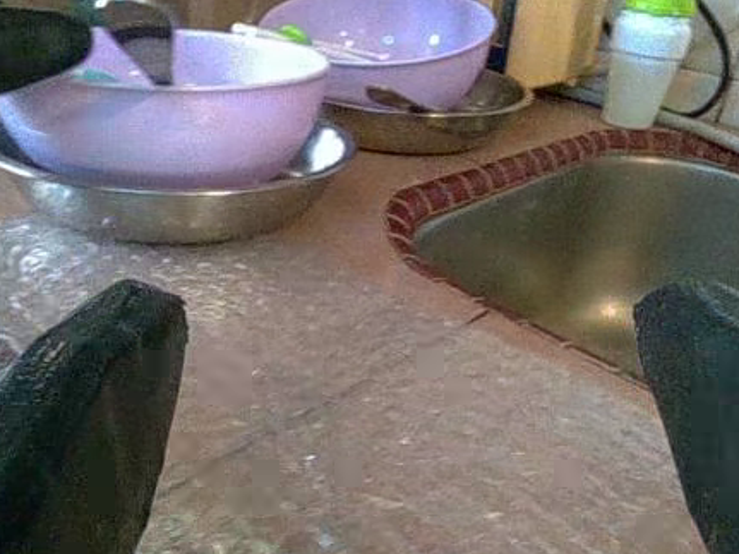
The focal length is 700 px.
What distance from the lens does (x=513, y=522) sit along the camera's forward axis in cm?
17.0

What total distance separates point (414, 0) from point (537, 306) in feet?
0.767

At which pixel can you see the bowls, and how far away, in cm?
[163,107], 24.7 cm

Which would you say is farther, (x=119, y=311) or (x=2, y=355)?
(x=2, y=355)

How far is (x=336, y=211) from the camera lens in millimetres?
331

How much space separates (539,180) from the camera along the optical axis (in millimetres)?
447

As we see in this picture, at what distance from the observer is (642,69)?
494 mm

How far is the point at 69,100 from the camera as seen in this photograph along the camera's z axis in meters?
0.243

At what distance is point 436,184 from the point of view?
14.98 inches

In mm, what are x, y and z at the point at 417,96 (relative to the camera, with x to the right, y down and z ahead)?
(28, -103, 390)

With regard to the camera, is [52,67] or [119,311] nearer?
[119,311]

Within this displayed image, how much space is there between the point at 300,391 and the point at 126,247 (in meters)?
0.117

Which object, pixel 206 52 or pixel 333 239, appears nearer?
pixel 333 239

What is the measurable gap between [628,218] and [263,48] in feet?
1.010

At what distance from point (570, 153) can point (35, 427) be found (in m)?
0.459

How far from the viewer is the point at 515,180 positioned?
1.394 ft

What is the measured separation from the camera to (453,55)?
14.93 inches

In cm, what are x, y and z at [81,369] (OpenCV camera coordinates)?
(-2.9, 0.9, 7.0)
